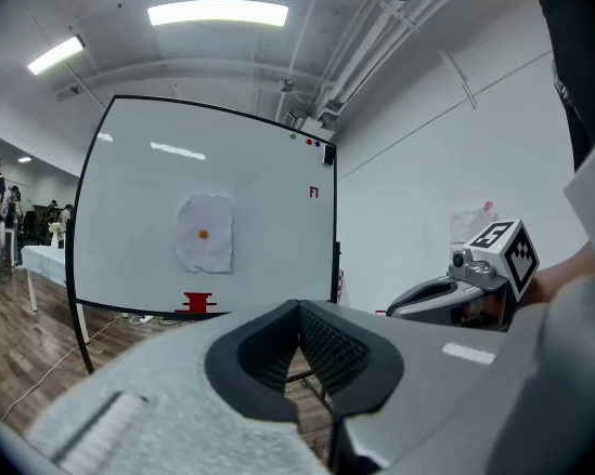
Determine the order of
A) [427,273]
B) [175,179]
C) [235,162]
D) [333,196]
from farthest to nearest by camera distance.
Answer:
[427,273]
[333,196]
[235,162]
[175,179]

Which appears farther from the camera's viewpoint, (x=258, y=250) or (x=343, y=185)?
(x=343, y=185)

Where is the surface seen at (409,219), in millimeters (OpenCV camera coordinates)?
(994, -149, 1285)

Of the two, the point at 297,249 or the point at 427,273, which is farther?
the point at 427,273

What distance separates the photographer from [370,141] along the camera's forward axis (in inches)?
65.89

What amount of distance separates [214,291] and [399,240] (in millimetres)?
1507

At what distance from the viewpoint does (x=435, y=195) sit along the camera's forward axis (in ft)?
3.411

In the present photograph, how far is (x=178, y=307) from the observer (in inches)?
21.05

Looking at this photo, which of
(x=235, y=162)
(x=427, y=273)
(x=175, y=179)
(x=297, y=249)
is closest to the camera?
(x=175, y=179)

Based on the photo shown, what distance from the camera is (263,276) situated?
694 millimetres

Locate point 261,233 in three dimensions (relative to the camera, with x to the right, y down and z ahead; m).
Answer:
(-0.153, -0.017, 0.689)

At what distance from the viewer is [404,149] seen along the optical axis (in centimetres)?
125.2

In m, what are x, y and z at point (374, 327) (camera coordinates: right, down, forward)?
(0.033, 0.039, 0.063)

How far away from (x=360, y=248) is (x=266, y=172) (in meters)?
1.552

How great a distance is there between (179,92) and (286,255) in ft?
11.012

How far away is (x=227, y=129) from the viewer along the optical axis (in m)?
0.602

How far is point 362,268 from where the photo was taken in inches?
72.44

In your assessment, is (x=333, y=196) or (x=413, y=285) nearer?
(x=333, y=196)

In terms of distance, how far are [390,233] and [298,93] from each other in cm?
224.9

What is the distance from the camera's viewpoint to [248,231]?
66.4 cm

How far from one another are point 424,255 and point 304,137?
4.186ft

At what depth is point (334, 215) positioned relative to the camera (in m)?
0.871

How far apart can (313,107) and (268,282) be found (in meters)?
2.543
